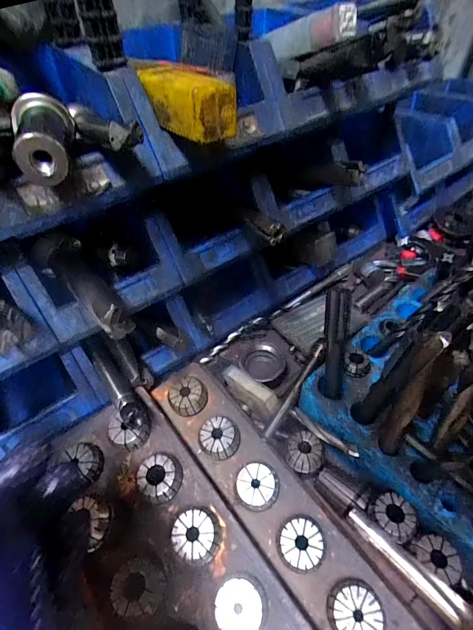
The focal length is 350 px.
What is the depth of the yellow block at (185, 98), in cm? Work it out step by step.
Edges: (140, 83), (235, 84)
True span ≈ 5.7 cm
Apparent span = √((235 - 140)² + (84 - 83)²) = 95 px
Depth = focal length · true span / apparent span = 350 · 5.7 / 95 = 21.0 cm
